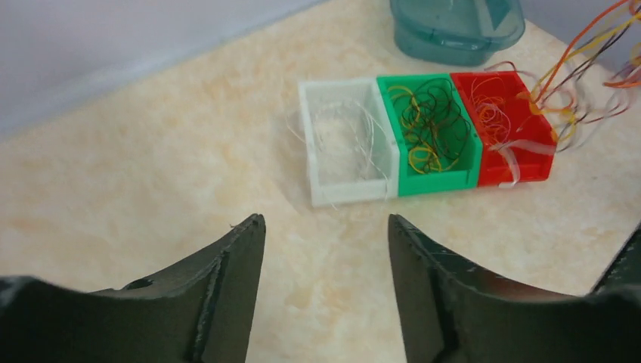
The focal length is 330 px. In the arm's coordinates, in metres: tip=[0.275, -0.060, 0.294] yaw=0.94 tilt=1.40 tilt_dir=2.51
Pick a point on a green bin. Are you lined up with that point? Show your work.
Green bin: pixel (393, 79)
Going straight down, the gripper lands at: (322, 317)
Gap right in the image ≈ 0.105 m
Gap up in the image ≈ 0.326 m
Image right, in the arm's axes = (cos(yaw), sin(yaw)) = (cos(0.94), sin(0.94)) = (0.590, 0.808)
Image up, in the arm's axes = (-sin(yaw), cos(yaw)) = (-0.808, 0.590)
Move = gap right × image right + gap up × image up = 0.105 × (0.590, 0.808) + 0.326 × (-0.808, 0.590) = (-0.201, 0.277) m
Target = tip + move = (0.275, -0.060) + (-0.201, 0.277) = (0.074, 0.217) m
Length of the move = √((-0.201)² + 0.277²) = 0.342 m
Lined up (within 0.02 m)? 0.342 ≥ 0.02, so no
